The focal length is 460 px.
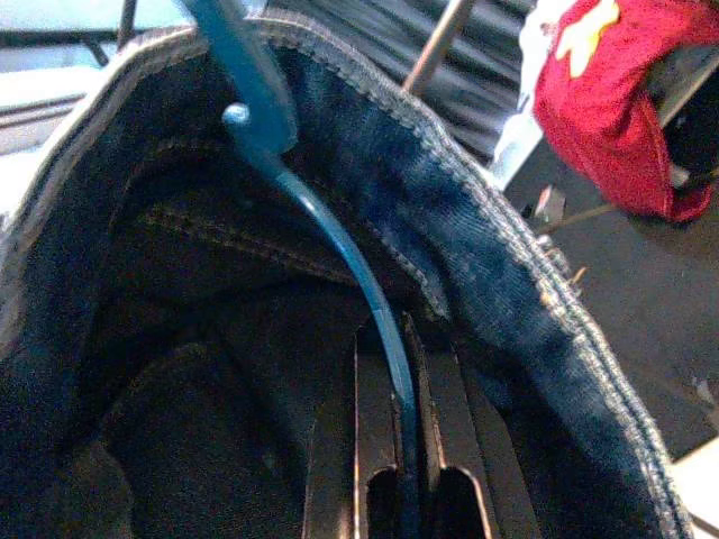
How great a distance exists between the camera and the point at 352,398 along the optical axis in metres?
0.077

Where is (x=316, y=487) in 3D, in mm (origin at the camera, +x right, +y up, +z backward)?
(-6, -32, -65)

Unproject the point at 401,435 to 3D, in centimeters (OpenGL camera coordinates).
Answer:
(0.6, -2.6, -7.0)

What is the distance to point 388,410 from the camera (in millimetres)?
72

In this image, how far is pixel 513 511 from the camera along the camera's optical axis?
0.208 ft

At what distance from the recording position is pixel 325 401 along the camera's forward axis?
7.6 centimetres

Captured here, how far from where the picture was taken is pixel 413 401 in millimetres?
75

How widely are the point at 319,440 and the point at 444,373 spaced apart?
0.024 m

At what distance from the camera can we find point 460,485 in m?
0.065

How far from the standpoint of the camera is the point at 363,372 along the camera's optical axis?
79 millimetres

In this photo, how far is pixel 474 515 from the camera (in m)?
0.063
